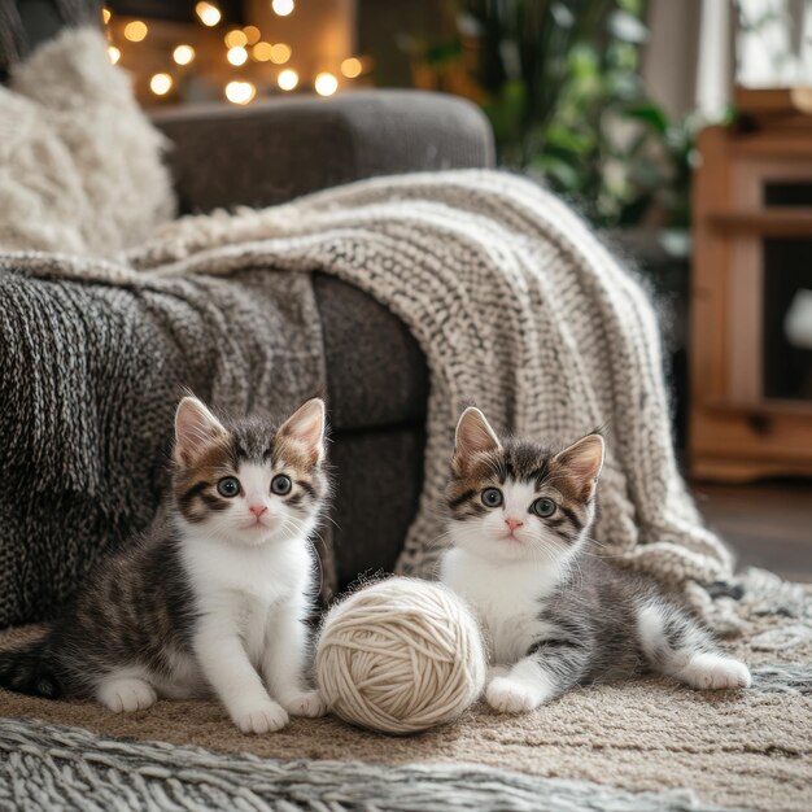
The width across the ball of yarn works out to 4 inches.
